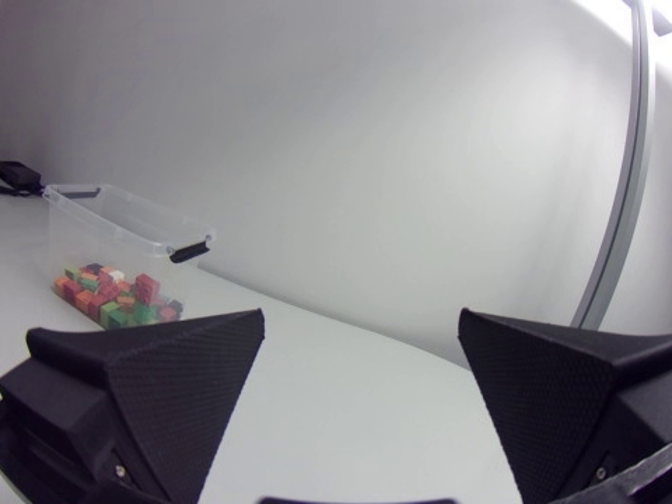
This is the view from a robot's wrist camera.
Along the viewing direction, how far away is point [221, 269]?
79.8 cm

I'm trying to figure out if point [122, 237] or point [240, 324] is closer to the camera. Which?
Point [240, 324]

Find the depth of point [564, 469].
4.0 cm

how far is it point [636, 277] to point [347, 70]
109.5 cm

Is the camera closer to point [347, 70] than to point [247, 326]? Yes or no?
No

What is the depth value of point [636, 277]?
69.0 cm

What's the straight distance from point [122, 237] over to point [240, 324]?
34.2 cm

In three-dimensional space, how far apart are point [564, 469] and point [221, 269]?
83.2 cm

